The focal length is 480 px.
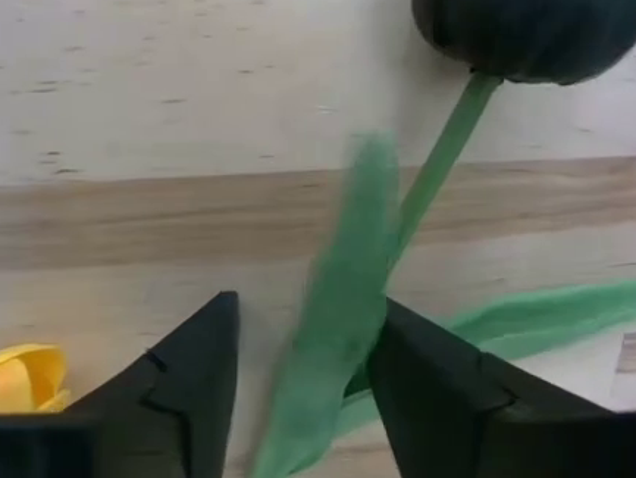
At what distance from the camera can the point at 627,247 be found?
11.4cm

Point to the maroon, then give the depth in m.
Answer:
[548,21], 0.071 m

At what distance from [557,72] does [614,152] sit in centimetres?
3.8

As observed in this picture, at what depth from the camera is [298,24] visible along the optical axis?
0.283 feet

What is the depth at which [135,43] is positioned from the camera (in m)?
0.08

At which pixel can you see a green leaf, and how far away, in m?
(342, 299), 0.104 m

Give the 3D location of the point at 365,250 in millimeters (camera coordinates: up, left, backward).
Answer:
(-2, -9, -101)

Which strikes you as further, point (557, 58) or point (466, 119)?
point (466, 119)

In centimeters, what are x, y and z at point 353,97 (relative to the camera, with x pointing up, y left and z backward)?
(2.7, -0.6, -9.2)

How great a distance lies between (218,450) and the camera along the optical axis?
0.263 ft

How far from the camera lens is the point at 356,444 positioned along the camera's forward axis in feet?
0.39

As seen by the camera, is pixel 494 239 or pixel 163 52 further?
pixel 494 239

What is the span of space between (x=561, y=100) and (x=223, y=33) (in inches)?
2.65

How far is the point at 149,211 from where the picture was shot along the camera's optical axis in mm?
92

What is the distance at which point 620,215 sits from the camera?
0.363 ft

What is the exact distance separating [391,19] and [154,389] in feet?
0.24

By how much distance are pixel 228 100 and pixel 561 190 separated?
0.236ft

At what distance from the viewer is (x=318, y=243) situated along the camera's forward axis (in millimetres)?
101

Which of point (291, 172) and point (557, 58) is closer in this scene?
point (557, 58)
